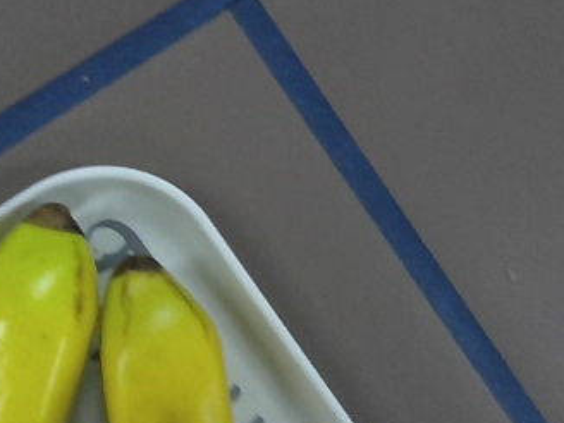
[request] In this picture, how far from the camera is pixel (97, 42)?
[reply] Close to 9.1 inches.
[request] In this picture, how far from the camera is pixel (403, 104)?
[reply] The depth is 9.9 inches.
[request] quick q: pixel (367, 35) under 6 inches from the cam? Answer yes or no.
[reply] no
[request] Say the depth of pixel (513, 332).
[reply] Estimated at 10.1 inches.
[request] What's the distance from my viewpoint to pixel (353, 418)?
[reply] It's roughly 9.5 inches from the lens.
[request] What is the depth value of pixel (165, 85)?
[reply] Roughly 9.2 inches from the viewpoint.
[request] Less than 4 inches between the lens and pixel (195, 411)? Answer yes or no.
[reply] no
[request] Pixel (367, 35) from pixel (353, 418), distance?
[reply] Best guess: 4.7 inches.
